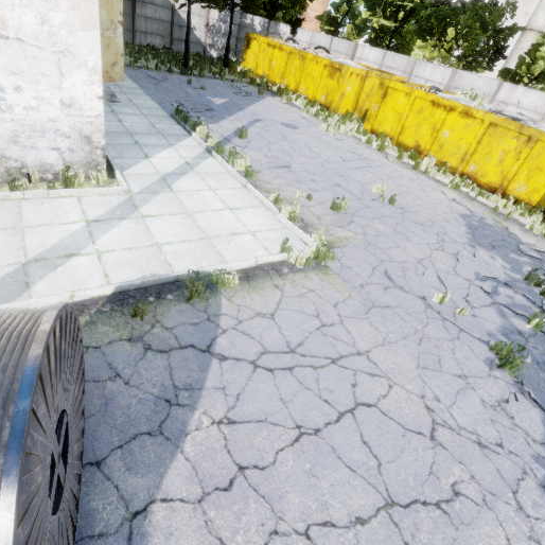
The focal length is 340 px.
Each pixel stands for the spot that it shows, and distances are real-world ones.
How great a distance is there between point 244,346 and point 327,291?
2.12 meters

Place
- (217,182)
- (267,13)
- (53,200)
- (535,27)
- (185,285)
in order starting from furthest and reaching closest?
(535,27), (267,13), (217,182), (53,200), (185,285)

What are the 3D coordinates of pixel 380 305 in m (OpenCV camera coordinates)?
(1.94, 0.59, 6.25)

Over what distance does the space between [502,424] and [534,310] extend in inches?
142

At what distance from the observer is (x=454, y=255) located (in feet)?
28.3

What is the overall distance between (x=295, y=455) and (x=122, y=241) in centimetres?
444

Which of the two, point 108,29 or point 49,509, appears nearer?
point 49,509

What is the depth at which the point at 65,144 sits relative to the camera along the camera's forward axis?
6.65 metres

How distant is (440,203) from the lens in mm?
11534

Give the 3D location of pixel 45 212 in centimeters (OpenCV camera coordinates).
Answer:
(-420, -111, 608)

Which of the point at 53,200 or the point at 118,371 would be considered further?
the point at 53,200

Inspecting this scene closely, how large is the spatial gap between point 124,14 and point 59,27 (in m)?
23.9

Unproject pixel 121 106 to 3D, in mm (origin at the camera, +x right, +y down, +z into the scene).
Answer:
(-5586, -6137, 12063)

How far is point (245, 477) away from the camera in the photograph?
350 centimetres

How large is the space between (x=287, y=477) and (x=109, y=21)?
15.0 meters

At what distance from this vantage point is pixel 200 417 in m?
3.86

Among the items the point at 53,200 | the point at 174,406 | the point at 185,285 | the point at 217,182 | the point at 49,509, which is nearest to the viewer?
the point at 49,509

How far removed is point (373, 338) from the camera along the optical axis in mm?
5531

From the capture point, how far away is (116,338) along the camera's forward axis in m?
4.37

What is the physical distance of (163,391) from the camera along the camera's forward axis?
3.98 m

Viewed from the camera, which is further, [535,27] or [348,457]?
[535,27]

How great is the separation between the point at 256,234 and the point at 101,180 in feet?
11.9

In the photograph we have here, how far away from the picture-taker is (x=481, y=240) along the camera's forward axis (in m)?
9.79
